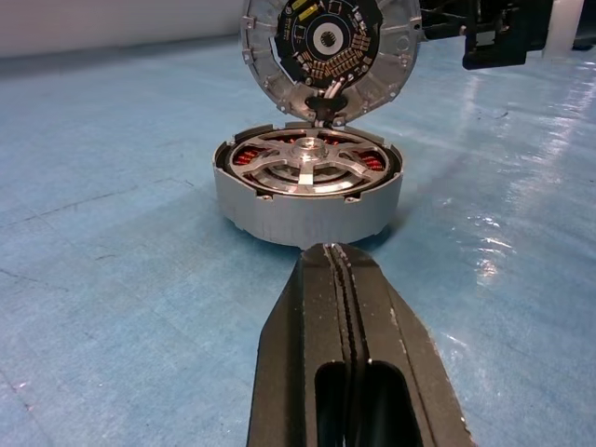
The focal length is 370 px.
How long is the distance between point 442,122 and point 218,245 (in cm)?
26.1

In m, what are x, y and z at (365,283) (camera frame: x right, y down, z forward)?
(0.014, 0.012, 0.077)

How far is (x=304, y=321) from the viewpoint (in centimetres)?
6.7

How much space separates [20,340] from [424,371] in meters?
0.145

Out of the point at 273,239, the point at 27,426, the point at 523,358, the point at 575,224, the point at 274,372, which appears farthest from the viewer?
the point at 575,224

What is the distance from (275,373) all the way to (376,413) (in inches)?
0.76

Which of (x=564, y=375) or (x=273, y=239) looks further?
(x=273, y=239)

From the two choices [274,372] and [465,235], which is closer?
[274,372]

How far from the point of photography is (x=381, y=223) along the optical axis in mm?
180

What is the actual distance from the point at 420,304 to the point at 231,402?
86mm

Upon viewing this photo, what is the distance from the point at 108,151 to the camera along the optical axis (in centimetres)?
26.4

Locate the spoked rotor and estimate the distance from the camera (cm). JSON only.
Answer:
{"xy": [307, 166], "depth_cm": 17.8}

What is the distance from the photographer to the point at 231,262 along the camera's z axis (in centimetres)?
17.4

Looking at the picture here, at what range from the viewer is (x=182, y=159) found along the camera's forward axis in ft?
0.852

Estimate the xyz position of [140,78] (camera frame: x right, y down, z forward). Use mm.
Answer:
(-193, -179, 437)

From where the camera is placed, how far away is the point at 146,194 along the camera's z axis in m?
0.222

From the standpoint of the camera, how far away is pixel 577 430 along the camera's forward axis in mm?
115

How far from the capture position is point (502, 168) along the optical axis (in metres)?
0.269
